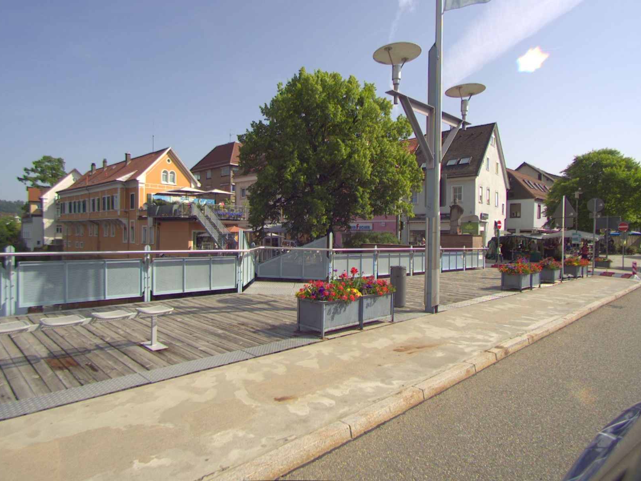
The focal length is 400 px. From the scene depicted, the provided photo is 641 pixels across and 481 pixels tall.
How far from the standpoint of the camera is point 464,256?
60.0 feet

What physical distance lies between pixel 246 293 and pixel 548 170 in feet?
256

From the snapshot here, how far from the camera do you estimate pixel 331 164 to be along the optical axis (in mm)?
26974

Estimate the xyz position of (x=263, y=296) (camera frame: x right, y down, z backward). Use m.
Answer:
(-1.26, 1.19, -8.62)

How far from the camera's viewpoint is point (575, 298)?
10.0 metres

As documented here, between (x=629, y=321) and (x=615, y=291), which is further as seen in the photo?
(x=615, y=291)

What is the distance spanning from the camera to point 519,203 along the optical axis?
4918 cm

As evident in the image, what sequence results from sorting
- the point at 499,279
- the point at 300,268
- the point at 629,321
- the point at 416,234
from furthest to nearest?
the point at 416,234 → the point at 499,279 → the point at 300,268 → the point at 629,321

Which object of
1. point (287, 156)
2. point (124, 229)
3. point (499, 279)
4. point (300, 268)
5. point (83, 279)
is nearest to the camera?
point (83, 279)

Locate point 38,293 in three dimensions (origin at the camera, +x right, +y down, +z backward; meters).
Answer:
(-4.77, 0.87, -6.40)

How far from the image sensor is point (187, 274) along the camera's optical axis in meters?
8.40

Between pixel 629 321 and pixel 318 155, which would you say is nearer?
pixel 629 321

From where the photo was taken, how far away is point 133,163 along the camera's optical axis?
50.5 metres

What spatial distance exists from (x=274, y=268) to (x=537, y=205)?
4500 centimetres

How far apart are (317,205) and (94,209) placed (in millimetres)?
39385

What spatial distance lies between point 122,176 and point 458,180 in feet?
122

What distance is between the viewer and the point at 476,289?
36.8 feet

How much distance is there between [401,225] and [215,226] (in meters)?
17.1

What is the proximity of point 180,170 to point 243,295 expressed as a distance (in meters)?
43.7

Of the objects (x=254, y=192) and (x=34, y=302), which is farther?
(x=254, y=192)

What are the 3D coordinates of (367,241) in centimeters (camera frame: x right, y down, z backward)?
(302, 4, -2624)

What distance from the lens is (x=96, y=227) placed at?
2064 inches

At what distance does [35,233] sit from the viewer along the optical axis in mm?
75414
